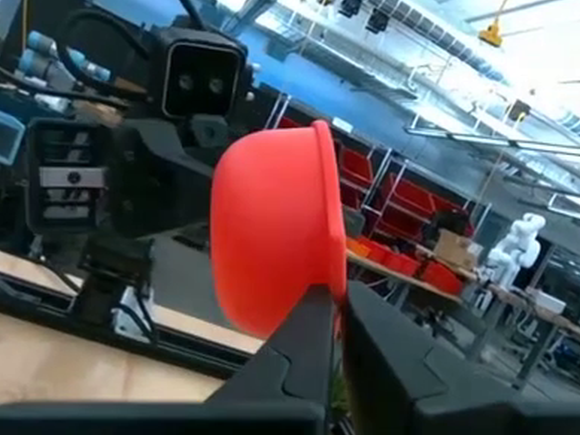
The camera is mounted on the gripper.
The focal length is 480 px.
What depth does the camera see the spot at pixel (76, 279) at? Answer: 27.8 in
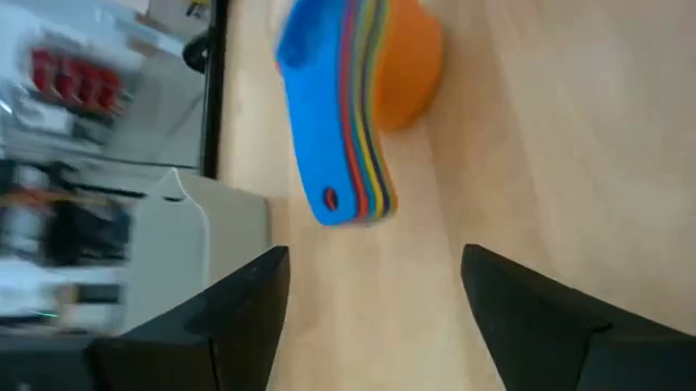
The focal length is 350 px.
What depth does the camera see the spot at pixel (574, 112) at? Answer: 5.7 in
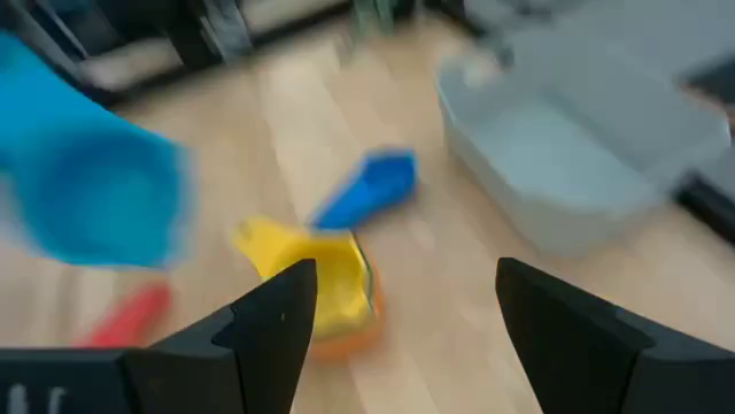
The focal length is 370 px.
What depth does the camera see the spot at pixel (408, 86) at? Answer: 18.4 in
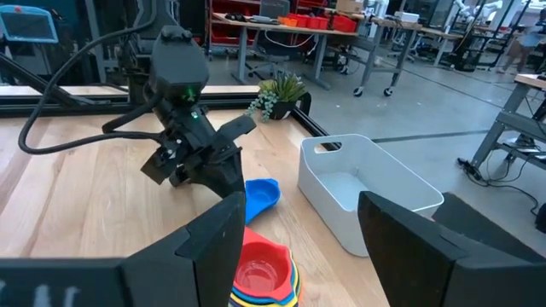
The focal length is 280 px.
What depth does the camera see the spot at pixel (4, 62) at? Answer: 19.3 in
